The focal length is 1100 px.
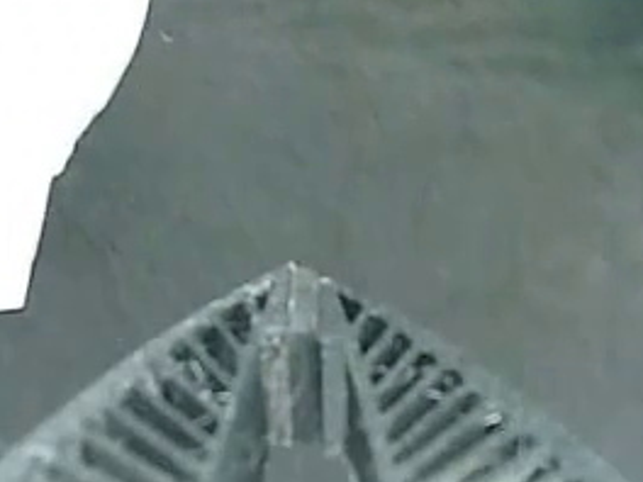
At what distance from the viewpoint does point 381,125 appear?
0.22 m

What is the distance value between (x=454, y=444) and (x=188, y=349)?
3.0 centimetres

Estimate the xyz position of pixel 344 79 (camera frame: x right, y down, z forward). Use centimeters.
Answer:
(0.5, -3.2, 21.6)

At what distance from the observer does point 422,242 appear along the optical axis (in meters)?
0.22

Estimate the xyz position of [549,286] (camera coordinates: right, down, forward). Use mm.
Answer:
(44, 9, 216)

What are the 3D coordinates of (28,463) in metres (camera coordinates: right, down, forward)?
(-0.025, 0.019, 0.097)

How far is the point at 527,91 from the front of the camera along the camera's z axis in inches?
8.51

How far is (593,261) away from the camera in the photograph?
0.22m

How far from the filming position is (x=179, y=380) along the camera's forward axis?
109 mm

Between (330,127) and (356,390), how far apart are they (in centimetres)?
11.5

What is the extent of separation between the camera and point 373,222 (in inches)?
8.49

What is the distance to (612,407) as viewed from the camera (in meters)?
0.22

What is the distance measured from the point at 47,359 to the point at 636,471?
11.4 cm

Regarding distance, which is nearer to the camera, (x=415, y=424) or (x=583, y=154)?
(x=415, y=424)

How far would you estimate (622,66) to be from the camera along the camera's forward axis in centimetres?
21.6

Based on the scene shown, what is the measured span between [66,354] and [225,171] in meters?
0.04

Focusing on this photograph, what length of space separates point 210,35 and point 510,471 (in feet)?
0.46

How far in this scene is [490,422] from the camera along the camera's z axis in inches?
3.97

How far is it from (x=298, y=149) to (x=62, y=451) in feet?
0.40

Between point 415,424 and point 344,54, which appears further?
point 344,54
